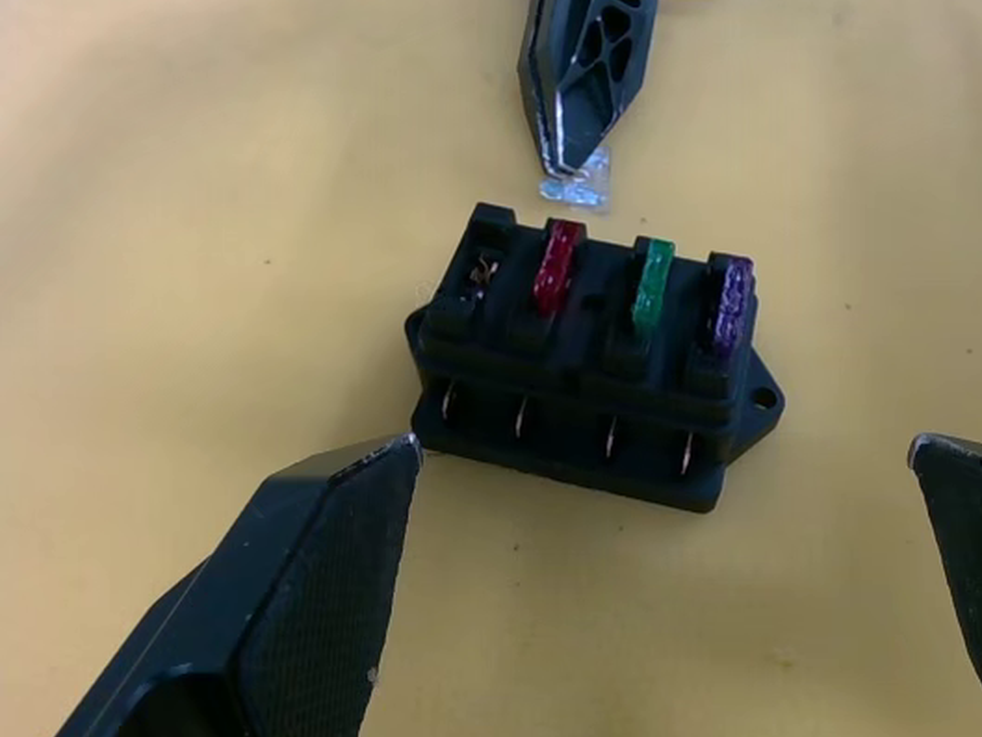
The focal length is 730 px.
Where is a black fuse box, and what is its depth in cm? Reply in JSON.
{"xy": [591, 362], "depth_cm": 12.7}
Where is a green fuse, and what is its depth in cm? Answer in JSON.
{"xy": [650, 297], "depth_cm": 12.5}
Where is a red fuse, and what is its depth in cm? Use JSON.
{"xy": [550, 286], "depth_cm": 12.7}
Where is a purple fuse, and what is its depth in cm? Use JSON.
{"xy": [739, 270], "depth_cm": 12.9}
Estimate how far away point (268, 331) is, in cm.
16.2
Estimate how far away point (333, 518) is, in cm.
7.2
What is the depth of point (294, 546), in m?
0.065
